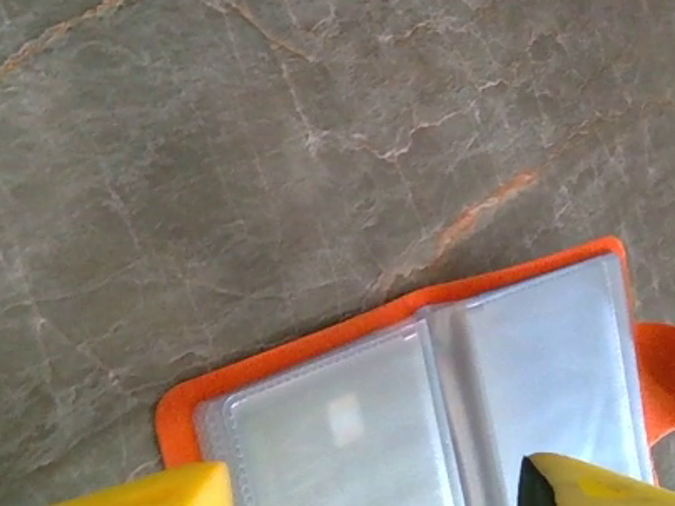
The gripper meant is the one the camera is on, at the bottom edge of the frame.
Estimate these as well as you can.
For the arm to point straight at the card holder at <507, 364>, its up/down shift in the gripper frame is 0.034 metres down.
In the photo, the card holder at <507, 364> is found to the right of the gripper.
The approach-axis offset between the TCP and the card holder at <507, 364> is 0.078 metres.
